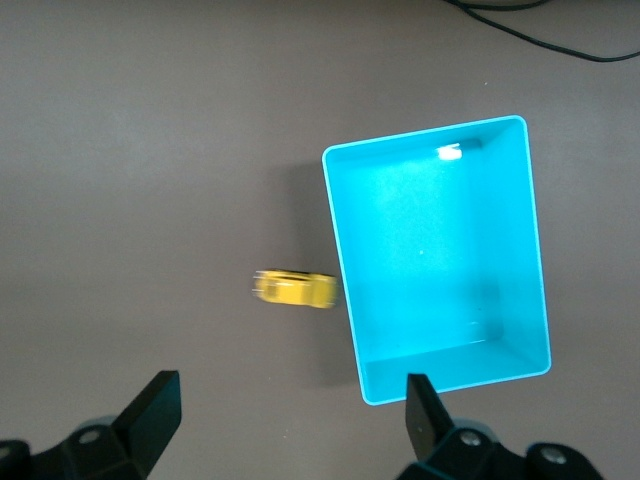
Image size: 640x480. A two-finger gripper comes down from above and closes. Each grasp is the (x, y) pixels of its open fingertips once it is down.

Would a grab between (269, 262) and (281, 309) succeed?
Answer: Yes

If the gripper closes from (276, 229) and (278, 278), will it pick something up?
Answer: No

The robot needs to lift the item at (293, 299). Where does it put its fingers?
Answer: [[295, 306], [300, 265]]

